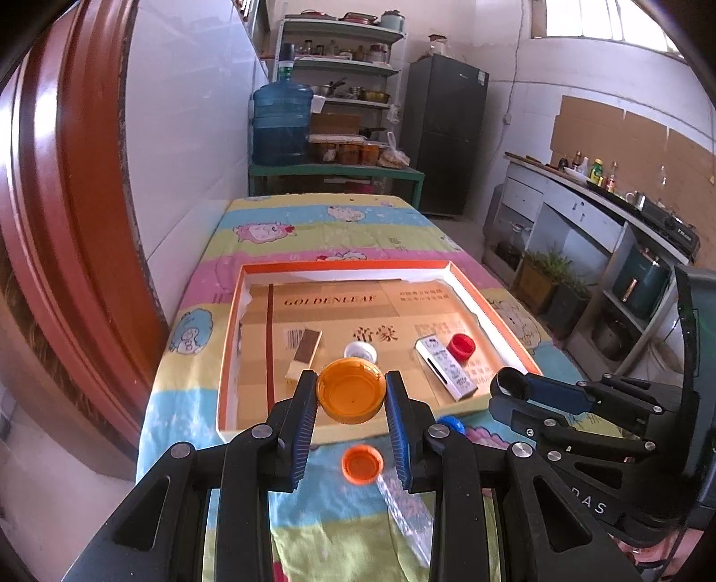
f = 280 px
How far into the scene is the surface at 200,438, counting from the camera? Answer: Somewhere near 7.2 inches.
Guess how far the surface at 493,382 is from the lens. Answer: 6.4 inches from the camera.
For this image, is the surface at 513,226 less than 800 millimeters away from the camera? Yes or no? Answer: no
